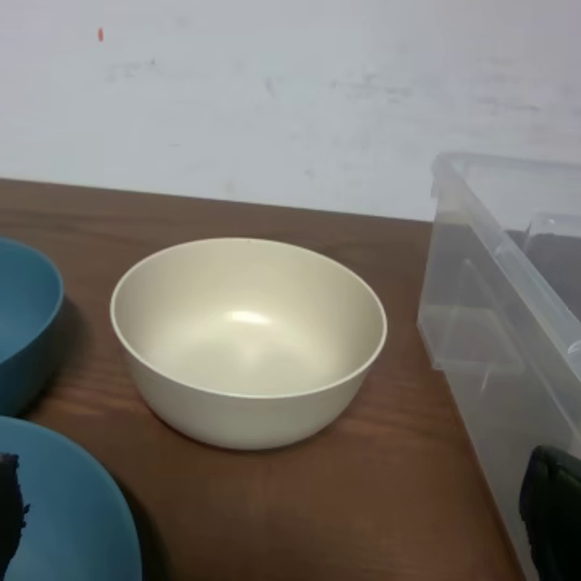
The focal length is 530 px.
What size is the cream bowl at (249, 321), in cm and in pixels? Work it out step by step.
True span ≈ 15.5 cm
Opposite edges: (123, 344), (383, 344)
Span in pixels = 383 − 123 = 260 px
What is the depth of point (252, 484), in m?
0.288
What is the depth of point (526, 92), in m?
0.533
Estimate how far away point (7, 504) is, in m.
0.091
